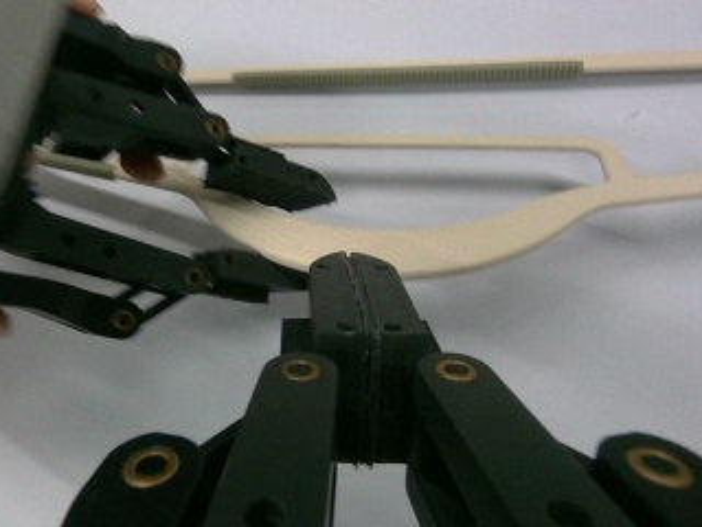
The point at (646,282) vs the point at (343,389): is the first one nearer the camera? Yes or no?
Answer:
no
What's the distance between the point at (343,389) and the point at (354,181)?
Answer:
12.9 centimeters
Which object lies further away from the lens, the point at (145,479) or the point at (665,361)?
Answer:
the point at (665,361)
